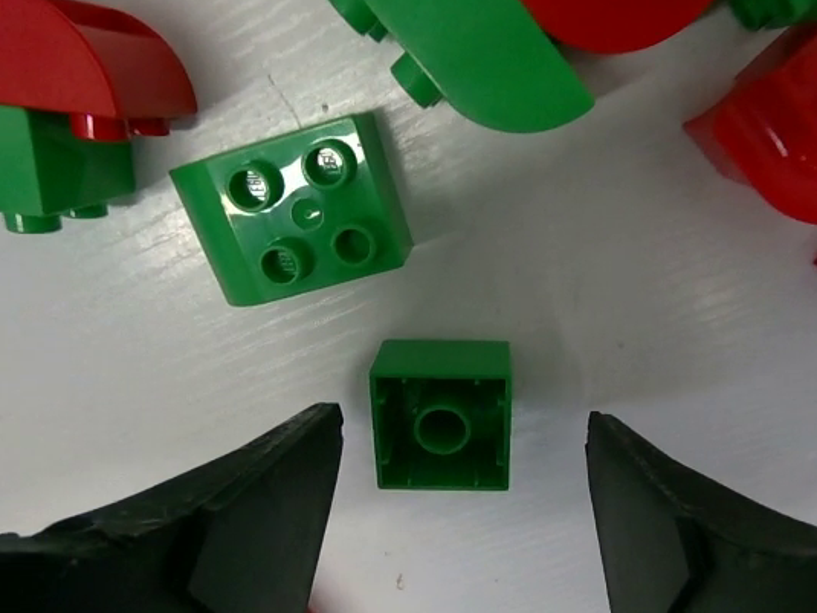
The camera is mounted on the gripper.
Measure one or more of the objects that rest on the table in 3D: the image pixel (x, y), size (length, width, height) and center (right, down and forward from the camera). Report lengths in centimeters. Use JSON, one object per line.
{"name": "green toy brick", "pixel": [316, 207], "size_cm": [4.3, 3.1, 2.3], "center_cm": [-2.3, -2.0, 13.6]}
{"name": "green toy brick", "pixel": [442, 410], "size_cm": [3.1, 3.1, 2.3], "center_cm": [0.9, 2.5, 14.7]}

